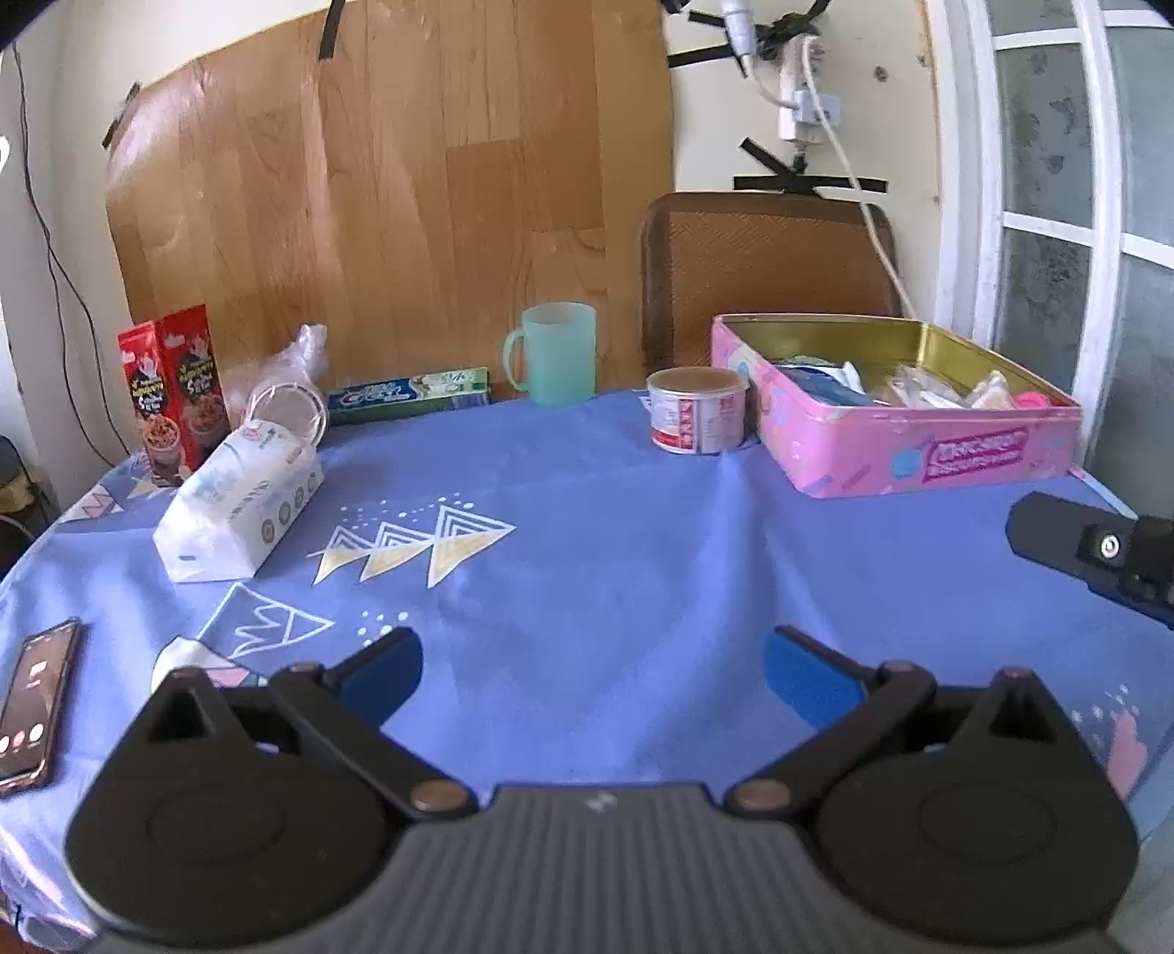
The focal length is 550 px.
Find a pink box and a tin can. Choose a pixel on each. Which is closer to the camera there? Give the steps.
Pink box: pixel (833, 452), depth ≈ 35.2 cm
Tin can: pixel (698, 405), depth ≈ 42.5 cm
Depths: 35.2 < 42.5
Answer: pink box
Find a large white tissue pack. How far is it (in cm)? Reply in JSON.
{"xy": [221, 525], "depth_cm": 30.5}
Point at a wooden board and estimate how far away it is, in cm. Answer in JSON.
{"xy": [475, 160], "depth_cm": 53.0}
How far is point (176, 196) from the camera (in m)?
0.461
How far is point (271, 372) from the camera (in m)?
0.500
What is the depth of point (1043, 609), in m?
0.251
